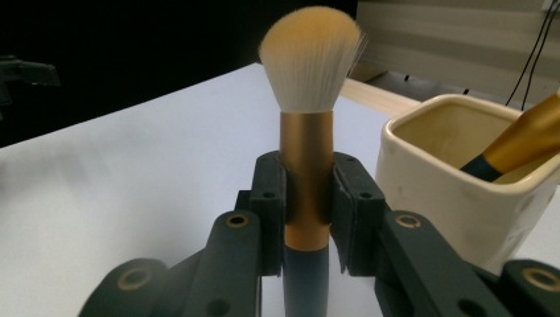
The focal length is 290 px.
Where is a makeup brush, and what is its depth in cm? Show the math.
Pixel: (527, 141)
Opposite edges: (509, 127), (531, 160)
Size in pixels = √((531 − 509)² + (160 − 127)²) = 40 px
Real size ≈ 2.0 cm
Distance from the camera = focal length × real size / size in pixels = 290 × 2.0 / 40 = 14.5 cm
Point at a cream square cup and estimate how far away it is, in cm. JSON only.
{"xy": [485, 214], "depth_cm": 13.8}
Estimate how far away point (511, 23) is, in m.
1.078
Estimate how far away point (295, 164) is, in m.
0.078
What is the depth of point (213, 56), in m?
1.158
